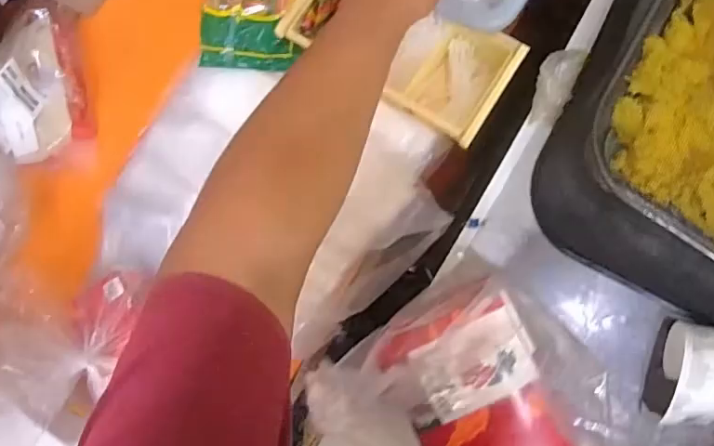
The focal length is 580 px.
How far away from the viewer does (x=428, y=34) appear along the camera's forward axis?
551 mm

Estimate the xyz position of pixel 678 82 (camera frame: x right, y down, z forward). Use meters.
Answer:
(0.317, -0.133, 0.491)

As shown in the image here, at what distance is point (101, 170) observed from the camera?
70.1cm

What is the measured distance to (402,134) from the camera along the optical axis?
0.579 meters

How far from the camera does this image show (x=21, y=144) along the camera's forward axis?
25.38 inches

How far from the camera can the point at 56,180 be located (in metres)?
0.685

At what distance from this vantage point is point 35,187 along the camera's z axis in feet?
2.230

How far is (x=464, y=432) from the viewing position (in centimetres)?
43.0

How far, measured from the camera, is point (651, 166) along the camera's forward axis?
49.1 cm

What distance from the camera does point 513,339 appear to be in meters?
0.431

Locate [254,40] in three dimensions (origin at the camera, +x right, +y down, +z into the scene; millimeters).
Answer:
(-118, -197, 604)
